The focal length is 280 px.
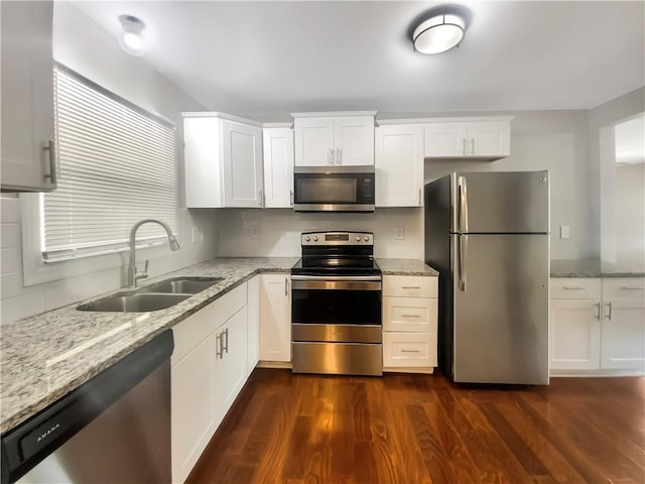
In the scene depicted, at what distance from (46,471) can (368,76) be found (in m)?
2.51

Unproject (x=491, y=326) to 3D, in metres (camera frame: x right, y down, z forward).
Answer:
(1.29, 0.64, 2.12)

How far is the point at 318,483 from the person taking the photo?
1.37 m

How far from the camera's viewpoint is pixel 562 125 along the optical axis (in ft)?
9.01

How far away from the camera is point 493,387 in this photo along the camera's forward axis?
2.18 meters

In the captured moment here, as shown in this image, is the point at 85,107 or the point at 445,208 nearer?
the point at 85,107

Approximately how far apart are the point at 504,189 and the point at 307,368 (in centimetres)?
208

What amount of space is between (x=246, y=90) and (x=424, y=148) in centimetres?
164

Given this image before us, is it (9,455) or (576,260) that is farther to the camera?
(576,260)

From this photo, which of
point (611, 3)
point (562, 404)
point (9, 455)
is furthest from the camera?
point (562, 404)

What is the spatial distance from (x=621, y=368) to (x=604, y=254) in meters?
1.04

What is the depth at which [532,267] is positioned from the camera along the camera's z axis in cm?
207

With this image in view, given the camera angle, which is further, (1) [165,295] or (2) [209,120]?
(2) [209,120]

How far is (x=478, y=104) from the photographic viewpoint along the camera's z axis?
2637mm

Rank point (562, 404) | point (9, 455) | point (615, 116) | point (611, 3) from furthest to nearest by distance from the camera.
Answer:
point (615, 116) > point (562, 404) > point (611, 3) > point (9, 455)

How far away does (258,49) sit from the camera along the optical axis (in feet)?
5.82

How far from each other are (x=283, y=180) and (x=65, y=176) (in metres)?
1.60

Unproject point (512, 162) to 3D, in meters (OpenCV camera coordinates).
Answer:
(1.91, -0.80, 2.80)

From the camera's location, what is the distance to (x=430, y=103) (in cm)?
261

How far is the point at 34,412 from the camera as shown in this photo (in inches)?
24.2

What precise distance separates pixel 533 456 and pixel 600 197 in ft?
8.10

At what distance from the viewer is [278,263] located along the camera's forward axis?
264 centimetres

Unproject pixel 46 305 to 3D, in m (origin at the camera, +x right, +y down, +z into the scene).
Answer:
(-1.22, 0.28, 1.23)
